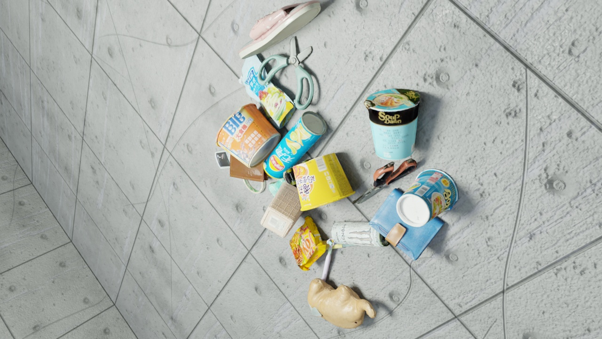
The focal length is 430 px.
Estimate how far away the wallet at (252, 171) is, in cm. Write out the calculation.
Edges: (229, 169), (267, 177)
Real size ≈ 11.2 cm
Apparent size = √((267 − 229)² + (177 − 169)²) = 39 px
Depth = focal length × real size ÷ apparent size = 430 × 11.2 ÷ 39 = 123.5 cm
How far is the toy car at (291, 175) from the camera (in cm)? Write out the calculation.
Edges: (309, 159), (294, 186)
Real size ≈ 7.8 cm
Apparent size = √((309 − 294)² + (186 − 159)²) = 31 px
Depth = focal length × real size ÷ apparent size = 430 × 7.8 ÷ 31 = 108.2 cm
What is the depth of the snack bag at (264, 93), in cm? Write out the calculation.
Edges: (244, 61), (288, 121)
Real size ≈ 19.4 cm
Apparent size = √((288 − 244)² + (121 − 61)²) = 74 px
Depth = focal length × real size ÷ apparent size = 430 × 19.4 ÷ 74 = 112.7 cm
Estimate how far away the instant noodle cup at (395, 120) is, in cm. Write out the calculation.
Edges: (391, 88), (391, 160)
Real size ≈ 14.4 cm
Apparent size = 160 − 88 = 72 px
Depth = focal length × real size ÷ apparent size = 430 × 14.4 ÷ 72 = 86.0 cm
